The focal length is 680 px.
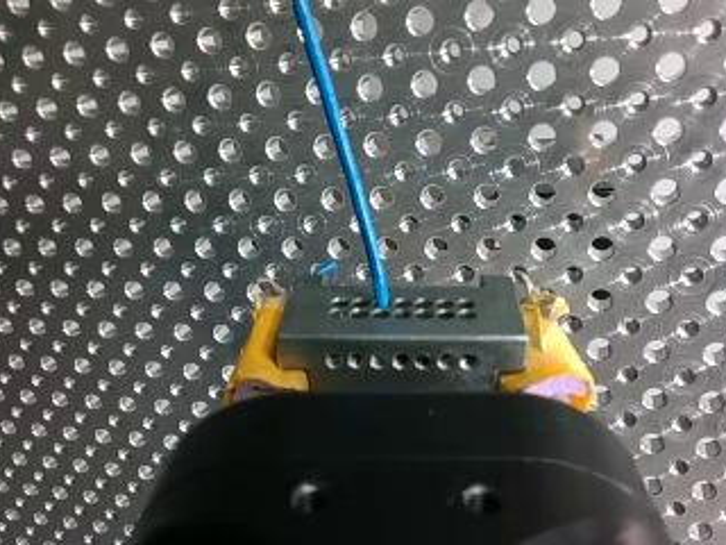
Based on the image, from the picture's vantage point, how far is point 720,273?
232 millimetres

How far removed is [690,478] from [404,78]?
0.190 meters

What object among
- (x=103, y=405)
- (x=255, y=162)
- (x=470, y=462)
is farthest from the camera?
(x=103, y=405)

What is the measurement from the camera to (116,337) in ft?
1.082

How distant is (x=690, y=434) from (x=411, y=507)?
8.85 inches

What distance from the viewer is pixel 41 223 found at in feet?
1.046

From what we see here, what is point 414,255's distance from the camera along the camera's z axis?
0.885ft

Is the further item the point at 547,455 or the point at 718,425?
the point at 718,425

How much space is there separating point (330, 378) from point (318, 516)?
0.168 ft

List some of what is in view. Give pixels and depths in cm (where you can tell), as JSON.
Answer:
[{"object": "grey connector", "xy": [404, 330], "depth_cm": 11.9}, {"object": "blue cable", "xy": [339, 148]}]

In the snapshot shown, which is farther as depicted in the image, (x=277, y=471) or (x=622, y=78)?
(x=622, y=78)

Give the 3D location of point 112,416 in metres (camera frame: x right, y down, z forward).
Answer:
(-0.126, 0.073, 0.351)

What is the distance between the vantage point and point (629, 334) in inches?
9.89

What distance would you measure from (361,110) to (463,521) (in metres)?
0.202

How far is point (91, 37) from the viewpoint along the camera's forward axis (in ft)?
0.911

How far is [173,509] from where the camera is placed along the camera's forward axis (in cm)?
7.4

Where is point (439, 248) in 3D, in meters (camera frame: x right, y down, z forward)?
(0.030, -0.009, 0.267)

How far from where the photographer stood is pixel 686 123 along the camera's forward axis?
0.219 meters
